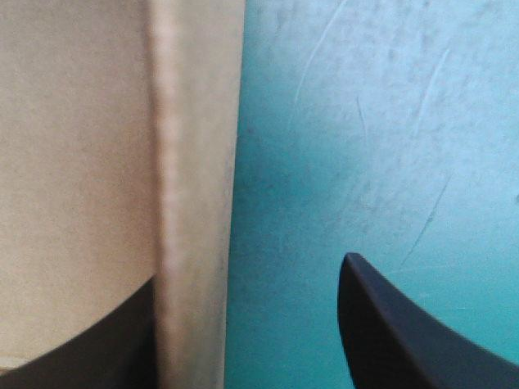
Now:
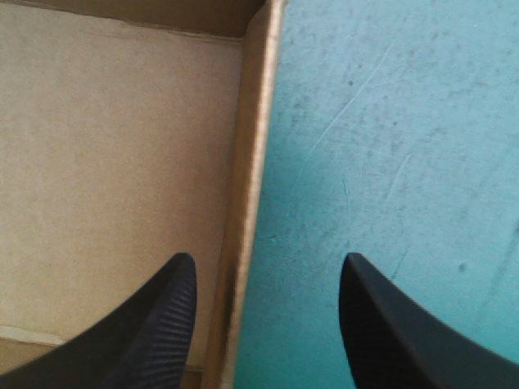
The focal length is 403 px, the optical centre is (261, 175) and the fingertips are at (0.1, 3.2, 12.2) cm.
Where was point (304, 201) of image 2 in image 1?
[306, 136]
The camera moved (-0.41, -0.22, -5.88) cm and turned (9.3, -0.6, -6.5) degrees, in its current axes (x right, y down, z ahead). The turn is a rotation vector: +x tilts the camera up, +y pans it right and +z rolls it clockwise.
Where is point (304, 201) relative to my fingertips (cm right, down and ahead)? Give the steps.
In image 1: (306, 136)
Lens distortion: small
Without the rotation = (306, 136) rotated by (-9.3, 0.6, 6.5) degrees = (311, 207)
Disparity in x = 311 - 304 = 7 px, too small to triangulate
Depth by eye ~ 21.5 cm
Right of the camera = (x - centre x) * depth / focal length = (304 - 261) * 21.5 / 403 = 2.3 cm
Down from the camera = (y - centre y) * depth / focal length = (201 - 175) * 21.5 / 403 = 1.4 cm
Offset = (right, down, depth) - fingertips = (2.3, 1.4, 21.5) - (0.1, 3.2, 12.2) = (2.2, -1.8, 9.3) cm
Is that point where the fingertips would close? no
